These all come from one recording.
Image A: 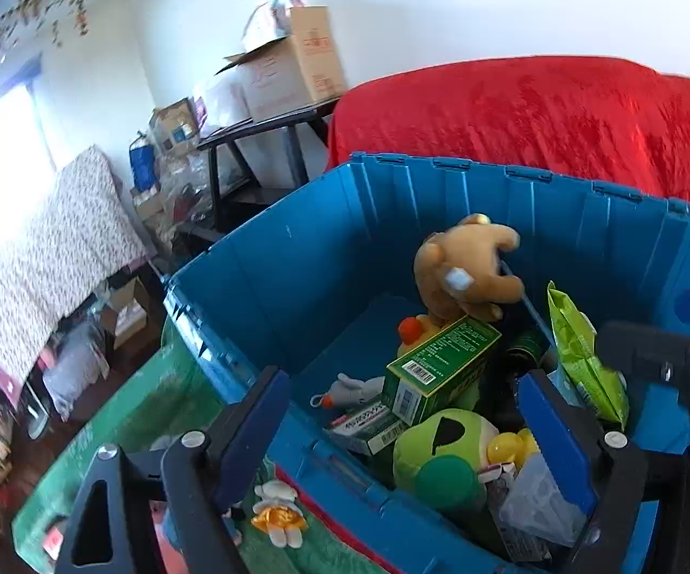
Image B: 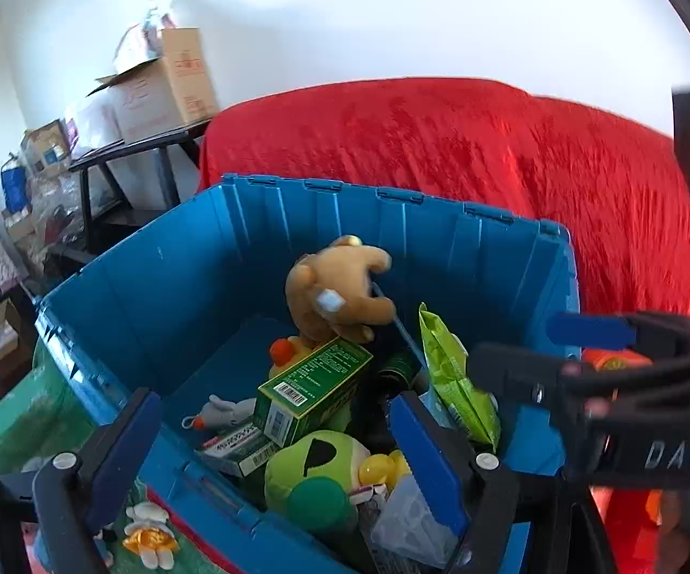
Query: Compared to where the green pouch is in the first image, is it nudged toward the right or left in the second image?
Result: left
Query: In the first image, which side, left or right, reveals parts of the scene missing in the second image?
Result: left
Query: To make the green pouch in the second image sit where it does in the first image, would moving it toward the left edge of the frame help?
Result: no
